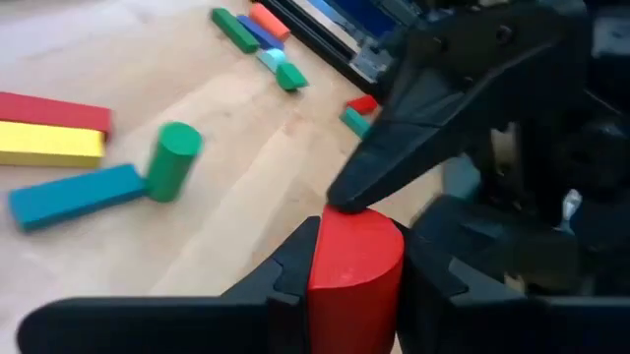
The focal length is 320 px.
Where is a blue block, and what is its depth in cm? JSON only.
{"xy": [49, 203], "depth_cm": 19.5}
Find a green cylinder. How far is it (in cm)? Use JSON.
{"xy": [180, 142], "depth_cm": 21.8}
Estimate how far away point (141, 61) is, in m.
0.318
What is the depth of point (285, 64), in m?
0.431
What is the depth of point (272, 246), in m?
0.284
